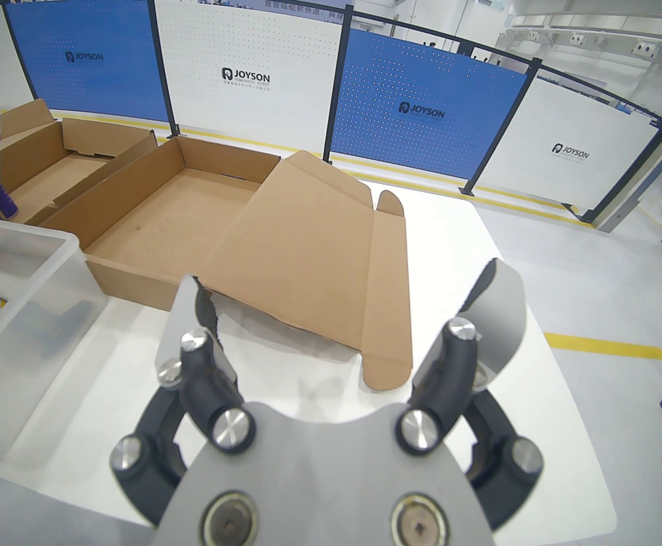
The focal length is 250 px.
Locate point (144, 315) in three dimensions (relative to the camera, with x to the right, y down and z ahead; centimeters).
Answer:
(-22.1, 6.3, 28.1)

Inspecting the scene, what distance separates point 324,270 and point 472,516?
0.977 ft

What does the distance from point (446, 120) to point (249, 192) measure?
2.215 metres

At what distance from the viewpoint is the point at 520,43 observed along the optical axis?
6.734 feet

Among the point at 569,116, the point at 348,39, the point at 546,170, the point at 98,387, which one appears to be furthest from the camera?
the point at 546,170

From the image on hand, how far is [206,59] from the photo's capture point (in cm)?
189.6

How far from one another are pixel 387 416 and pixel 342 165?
2485 millimetres

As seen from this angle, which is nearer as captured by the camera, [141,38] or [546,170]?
[141,38]

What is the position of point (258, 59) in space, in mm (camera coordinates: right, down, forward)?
(-581, -1598, 1879)

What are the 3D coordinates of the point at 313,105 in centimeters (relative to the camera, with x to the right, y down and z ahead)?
(-15.9, -134.0, 209.0)

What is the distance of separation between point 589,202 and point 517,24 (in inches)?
72.88

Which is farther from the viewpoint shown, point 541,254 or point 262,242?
point 541,254

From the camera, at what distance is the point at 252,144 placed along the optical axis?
235.5 centimetres

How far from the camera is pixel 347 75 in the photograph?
191.5cm

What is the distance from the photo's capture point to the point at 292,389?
0.837 ft

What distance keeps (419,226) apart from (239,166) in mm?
376

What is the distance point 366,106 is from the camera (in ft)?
6.745

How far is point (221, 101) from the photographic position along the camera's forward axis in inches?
83.46

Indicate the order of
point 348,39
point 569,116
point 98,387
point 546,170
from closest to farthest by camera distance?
point 98,387 → point 348,39 → point 569,116 → point 546,170

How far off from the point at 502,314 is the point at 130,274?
308 mm

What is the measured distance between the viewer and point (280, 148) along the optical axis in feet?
7.793

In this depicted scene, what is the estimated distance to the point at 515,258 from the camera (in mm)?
1755

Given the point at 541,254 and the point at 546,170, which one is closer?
the point at 541,254
